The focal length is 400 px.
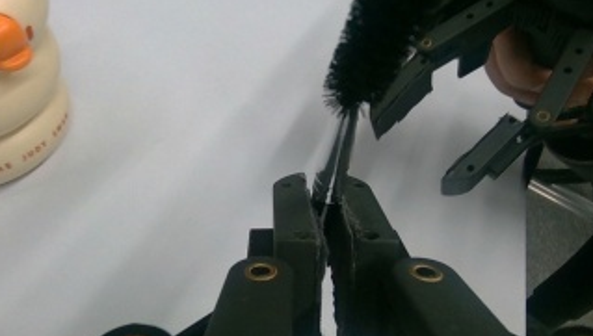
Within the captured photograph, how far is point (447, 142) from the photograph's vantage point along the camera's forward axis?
33.9 centimetres

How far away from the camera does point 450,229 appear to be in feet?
0.928

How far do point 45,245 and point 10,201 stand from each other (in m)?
0.032

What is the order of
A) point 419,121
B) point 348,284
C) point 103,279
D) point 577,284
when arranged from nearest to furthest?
point 348,284 → point 103,279 → point 419,121 → point 577,284

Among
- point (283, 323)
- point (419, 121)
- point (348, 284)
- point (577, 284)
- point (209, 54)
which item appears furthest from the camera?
point (577, 284)

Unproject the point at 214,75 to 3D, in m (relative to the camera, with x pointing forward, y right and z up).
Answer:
(0.302, -0.061, 0.069)

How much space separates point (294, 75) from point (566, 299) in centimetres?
42.2

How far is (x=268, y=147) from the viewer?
276 millimetres

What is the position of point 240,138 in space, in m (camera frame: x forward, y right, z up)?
(0.274, -0.038, 0.020)

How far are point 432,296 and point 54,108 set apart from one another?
0.213 meters

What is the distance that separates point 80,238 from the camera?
0.659ft

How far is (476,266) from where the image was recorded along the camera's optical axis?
0.270m

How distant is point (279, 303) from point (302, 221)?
0.087ft

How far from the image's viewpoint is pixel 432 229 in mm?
277

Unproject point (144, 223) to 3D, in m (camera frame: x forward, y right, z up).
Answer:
(0.216, -0.083, -0.030)

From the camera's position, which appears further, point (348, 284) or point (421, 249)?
point (421, 249)

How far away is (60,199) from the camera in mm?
210

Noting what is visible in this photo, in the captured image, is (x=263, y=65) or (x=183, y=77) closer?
(x=183, y=77)

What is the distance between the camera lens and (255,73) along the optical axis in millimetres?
318

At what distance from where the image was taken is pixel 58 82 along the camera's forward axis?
21.8cm

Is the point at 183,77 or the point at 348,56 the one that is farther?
the point at 183,77

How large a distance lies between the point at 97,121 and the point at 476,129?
30.5cm

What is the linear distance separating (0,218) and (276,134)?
0.168 m
